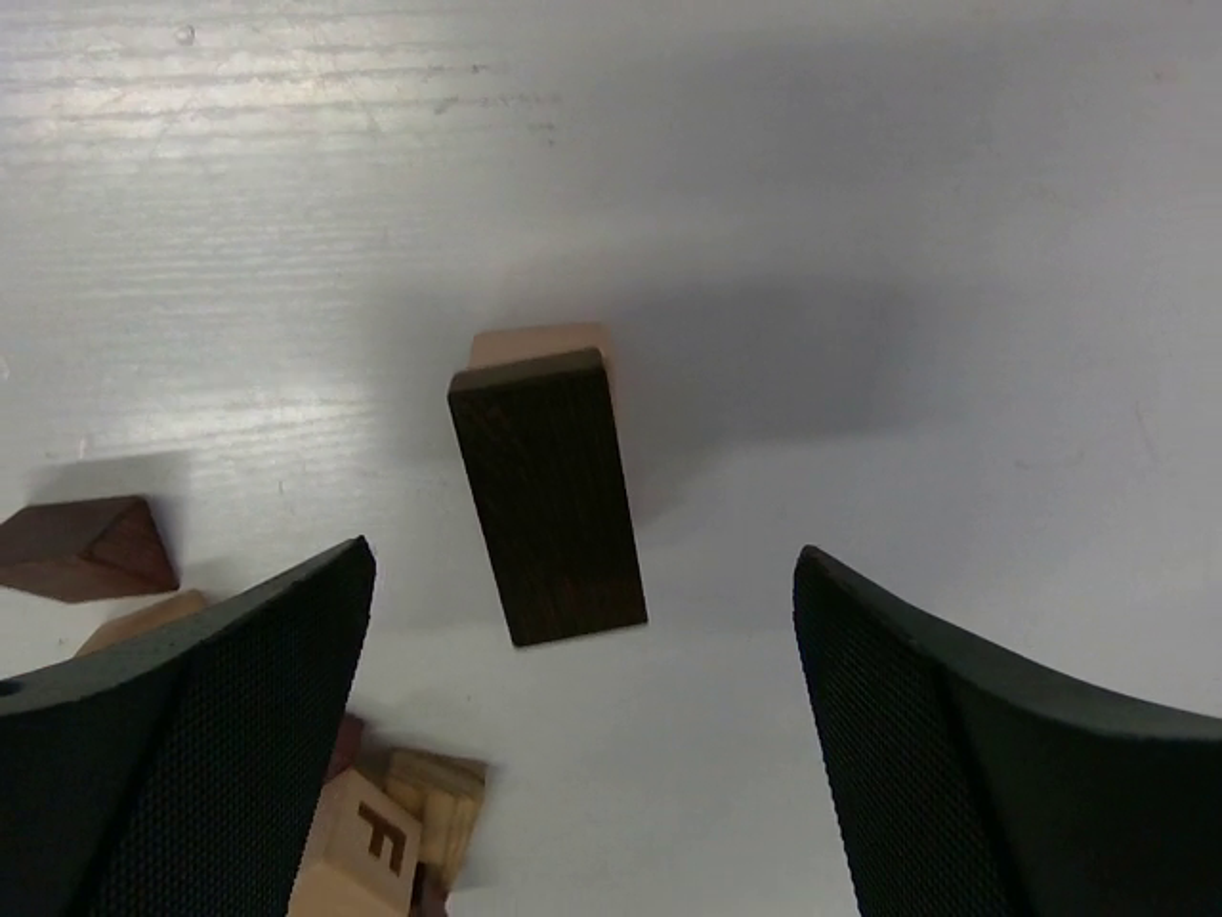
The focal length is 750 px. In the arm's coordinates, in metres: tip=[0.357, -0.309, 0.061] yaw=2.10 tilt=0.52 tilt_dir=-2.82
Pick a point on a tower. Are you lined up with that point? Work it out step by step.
Tower: at (547, 491)
Going straight down, the gripper lands at: (577, 547)
Offset right in the image ≈ -0.005 m
Offset up in the image ≈ 0.012 m
Image right, in the arm's axes = (cos(yaw), sin(yaw)) = (cos(2.10), sin(2.10)) = (-0.505, 0.863)
Image up, in the arm's axes = (-sin(yaw), cos(yaw)) = (-0.863, -0.505)
Move = offset right · image right + offset up · image up = -0.005 · (-0.505, 0.863) + 0.012 · (-0.863, -0.505) = (-0.008, -0.010) m
New position = tip + move = (0.357, -0.309) + (-0.008, -0.010) = (0.349, -0.319) m
Distance to move = √((-0.008)² + (-0.010)²) = 0.013 m
Lined up (within 0.02 m)? 0.013 < 0.02, so yes
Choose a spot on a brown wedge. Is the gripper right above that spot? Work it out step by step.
Brown wedge: at (86, 549)
Going straight down, the gripper lands at: (577, 547)
Offset right in the image ≈ -0.106 m
Offset up in the image ≈ -0.007 m
Image right, in the arm's axes = (cos(yaw), sin(yaw)) = (cos(2.10), sin(2.10)) = (-0.505, 0.863)
Image up, in the arm's axes = (-sin(yaw), cos(yaw)) = (-0.863, -0.505)
Move = offset right · image right + offset up · image up = -0.106 · (-0.505, 0.863) + (-0.007) · (-0.863, -0.505) = (0.060, -0.088) m
New position = tip + move = (0.357, -0.309) + (0.060, -0.088) = (0.417, -0.397) m
Distance to move = √(0.060² + (-0.088)²) = 0.107 m
Lined up (within 0.02 m)? 0.107 ≥ 0.02, so no
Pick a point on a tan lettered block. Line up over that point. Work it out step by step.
Tan lettered block: at (375, 841)
Going straight down, the gripper lands at: (577, 547)
Offset right in the image ≈ -0.053 m
Offset up in the image ≈ -0.095 m
Image right, in the arm's axes = (cos(yaw), sin(yaw)) = (cos(2.10), sin(2.10)) = (-0.505, 0.863)
Image up, in the arm's axes = (-sin(yaw), cos(yaw)) = (-0.863, -0.505)
Move = offset right · image right + offset up · image up = -0.053 · (-0.505, 0.863) + (-0.095) · (-0.863, -0.505) = (0.109, 0.002) m
New position = tip + move = (0.357, -0.309) + (0.109, 0.002) = (0.466, -0.307) m
Distance to move = √(0.109² + 0.002²) = 0.109 m
Already lined up (within 0.02 m)? 0.109 ≥ 0.02, so no
